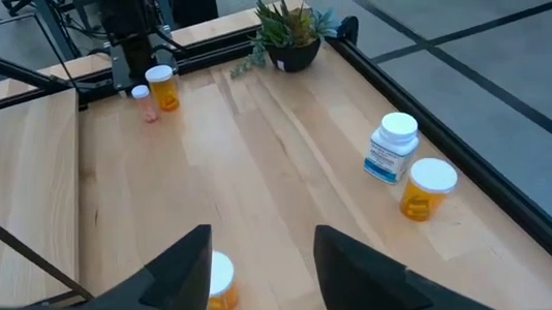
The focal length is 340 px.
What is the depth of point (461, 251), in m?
0.369
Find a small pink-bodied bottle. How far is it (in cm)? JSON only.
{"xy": [141, 93], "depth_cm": 54.1}
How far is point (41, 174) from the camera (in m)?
0.478
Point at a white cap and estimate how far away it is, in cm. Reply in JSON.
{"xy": [432, 172], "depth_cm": 36.2}
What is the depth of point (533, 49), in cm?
195.2
